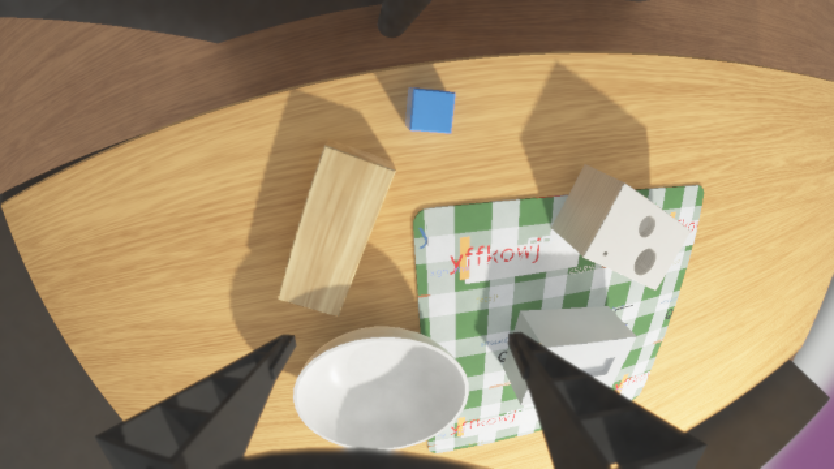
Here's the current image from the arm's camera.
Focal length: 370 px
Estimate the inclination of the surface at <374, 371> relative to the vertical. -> 90°.
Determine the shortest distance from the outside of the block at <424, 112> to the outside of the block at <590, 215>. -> 12.4 cm.
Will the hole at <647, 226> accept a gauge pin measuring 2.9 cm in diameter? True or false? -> False.
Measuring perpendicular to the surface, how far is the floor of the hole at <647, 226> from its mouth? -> 0.9 cm.
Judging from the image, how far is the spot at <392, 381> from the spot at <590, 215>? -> 24.0 cm.
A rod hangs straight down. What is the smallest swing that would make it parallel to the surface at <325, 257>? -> 90°.
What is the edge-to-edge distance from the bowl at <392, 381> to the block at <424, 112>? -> 14.7 cm.
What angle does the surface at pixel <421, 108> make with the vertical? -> 90°.
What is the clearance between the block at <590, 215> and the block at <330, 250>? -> 14.7 cm.
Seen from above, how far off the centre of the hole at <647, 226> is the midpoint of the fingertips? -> 20.5 cm.
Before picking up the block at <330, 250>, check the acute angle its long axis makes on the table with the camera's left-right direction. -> 67°.
